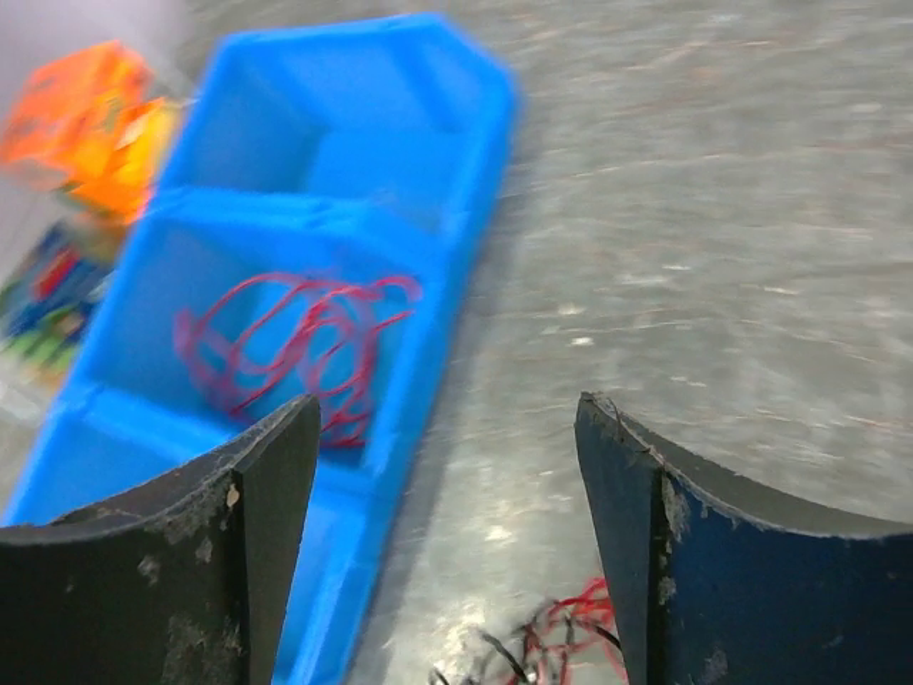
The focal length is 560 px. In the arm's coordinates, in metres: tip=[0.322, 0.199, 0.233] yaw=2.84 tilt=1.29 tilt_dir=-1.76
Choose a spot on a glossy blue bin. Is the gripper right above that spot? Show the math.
Glossy blue bin: at (340, 150)
Where the gripper would land: (587, 496)
Error right in the image ≈ -0.189 m
Error up in the image ≈ 0.317 m
Image right, in the arm's axes = (cos(yaw), sin(yaw)) = (cos(2.84), sin(2.84)) = (-0.955, 0.297)
Image up, in the arm's axes = (-sin(yaw), cos(yaw)) = (-0.297, -0.955)
Move = error right × image right + error up × image up = -0.189 × (-0.955, 0.297) + 0.317 × (-0.297, -0.955) = (0.086, -0.359) m
Goal = tip + move = (0.322, 0.199) + (0.086, -0.359) = (0.408, -0.160) m
Distance to move = √(0.086² + (-0.359)²) = 0.369 m
Lined up (within 0.02 m)? 0.369 ≥ 0.02, so no
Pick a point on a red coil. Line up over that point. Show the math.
Red coil: at (340, 306)
Where the gripper would land: (587, 496)
Error right in the image ≈ -0.180 m
Error up in the image ≈ 0.159 m
Image right, in the arm's axes = (cos(yaw), sin(yaw)) = (cos(2.84), sin(2.84)) = (-0.955, 0.297)
Image up, in the arm's axes = (-sin(yaw), cos(yaw)) = (-0.297, -0.955)
Move = error right × image right + error up × image up = -0.180 × (-0.955, 0.297) + 0.159 × (-0.297, -0.955) = (0.125, -0.205) m
Goal = tip + move = (0.322, 0.199) + (0.125, -0.205) = (0.447, -0.006) m
Distance to move = √(0.125² + (-0.205)²) = 0.240 m
Already lined up (within 0.02 m)? 0.240 ≥ 0.02, so no
